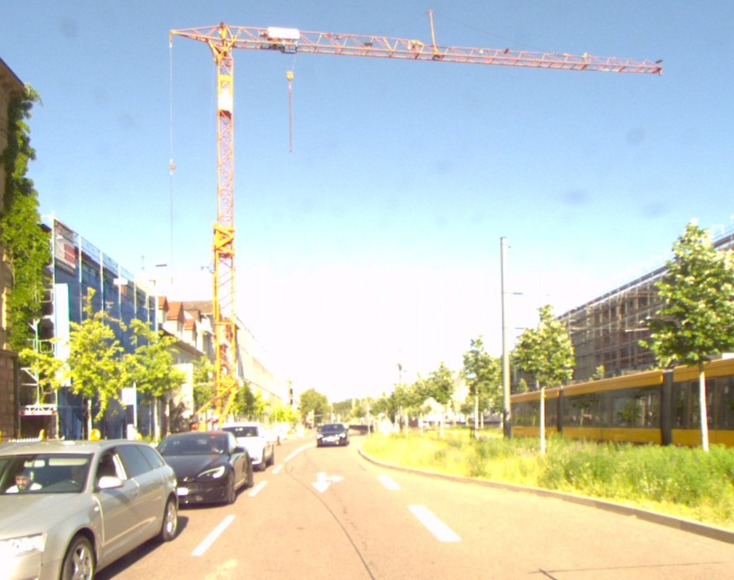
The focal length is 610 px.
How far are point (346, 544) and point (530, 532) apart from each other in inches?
103

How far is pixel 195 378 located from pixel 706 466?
29.0 metres

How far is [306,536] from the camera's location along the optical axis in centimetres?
816

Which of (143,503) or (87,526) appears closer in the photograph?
(87,526)

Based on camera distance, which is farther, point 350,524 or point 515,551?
point 350,524

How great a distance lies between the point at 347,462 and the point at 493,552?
16.1 metres

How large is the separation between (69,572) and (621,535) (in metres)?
6.74

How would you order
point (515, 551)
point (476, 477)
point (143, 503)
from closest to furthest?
point (143, 503) → point (515, 551) → point (476, 477)

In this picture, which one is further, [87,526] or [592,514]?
[592,514]

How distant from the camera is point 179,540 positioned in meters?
8.20

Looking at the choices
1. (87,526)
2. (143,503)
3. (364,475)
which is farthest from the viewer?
(364,475)

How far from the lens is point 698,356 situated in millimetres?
13487

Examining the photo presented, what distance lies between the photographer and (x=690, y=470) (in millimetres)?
11333

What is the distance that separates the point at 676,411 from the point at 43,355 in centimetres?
2387

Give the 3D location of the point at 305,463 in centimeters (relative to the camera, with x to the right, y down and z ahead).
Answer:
(-245, 662, 2259)

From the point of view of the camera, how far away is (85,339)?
835 inches

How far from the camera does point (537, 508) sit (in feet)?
33.5

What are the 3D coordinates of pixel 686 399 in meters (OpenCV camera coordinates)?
(10.61, 3.74, 20.88)

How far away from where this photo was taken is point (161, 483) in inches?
301

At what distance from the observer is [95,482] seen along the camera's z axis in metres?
6.62

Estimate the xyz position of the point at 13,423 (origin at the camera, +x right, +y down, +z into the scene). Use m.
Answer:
(-13.68, 5.03, 22.11)

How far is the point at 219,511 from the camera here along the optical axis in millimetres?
10841

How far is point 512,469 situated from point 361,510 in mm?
5492
